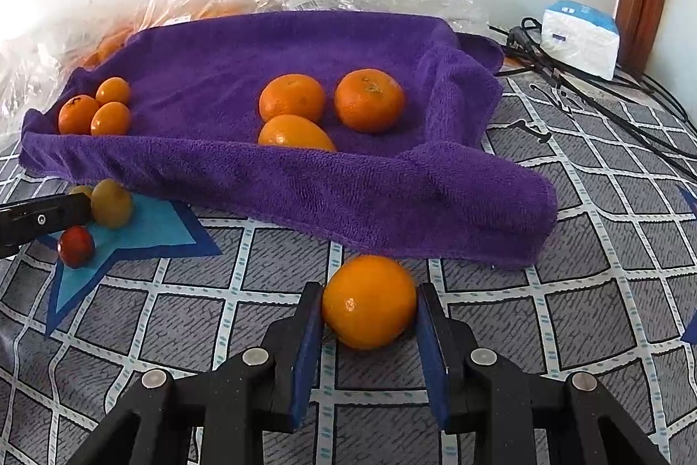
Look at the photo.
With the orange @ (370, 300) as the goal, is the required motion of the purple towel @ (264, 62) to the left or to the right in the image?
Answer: right
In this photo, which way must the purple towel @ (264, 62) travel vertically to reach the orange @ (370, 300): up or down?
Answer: down
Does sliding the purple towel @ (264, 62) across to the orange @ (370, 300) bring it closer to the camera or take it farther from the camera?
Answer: closer
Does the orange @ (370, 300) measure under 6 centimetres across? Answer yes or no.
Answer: yes
